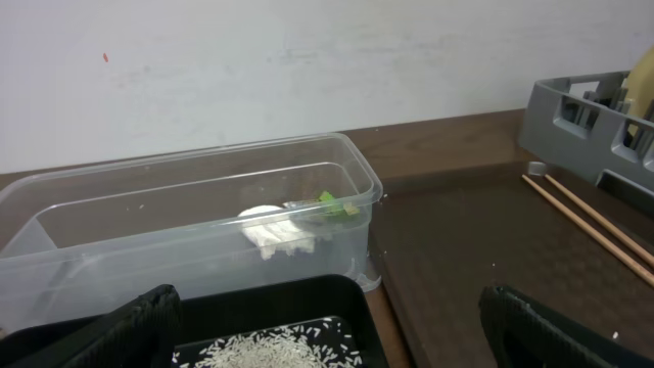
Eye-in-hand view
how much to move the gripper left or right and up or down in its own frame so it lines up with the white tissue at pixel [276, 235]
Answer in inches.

You'd move 1.6 in to the left and 3.0 in down.

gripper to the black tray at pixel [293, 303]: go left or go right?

Easy: left.

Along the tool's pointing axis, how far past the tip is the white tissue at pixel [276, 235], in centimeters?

About 14.4 cm, forward only.

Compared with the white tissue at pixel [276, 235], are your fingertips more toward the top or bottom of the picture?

The fingertips are closer to the bottom edge than the white tissue at pixel [276, 235].

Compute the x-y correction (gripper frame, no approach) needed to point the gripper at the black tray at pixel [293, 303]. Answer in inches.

The sideways and vertical offset from the gripper's axis to the black tray at pixel [293, 303] is 1.1 in to the left and 5.2 in down.

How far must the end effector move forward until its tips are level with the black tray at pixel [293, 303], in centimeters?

12.7 cm along the approach axis.

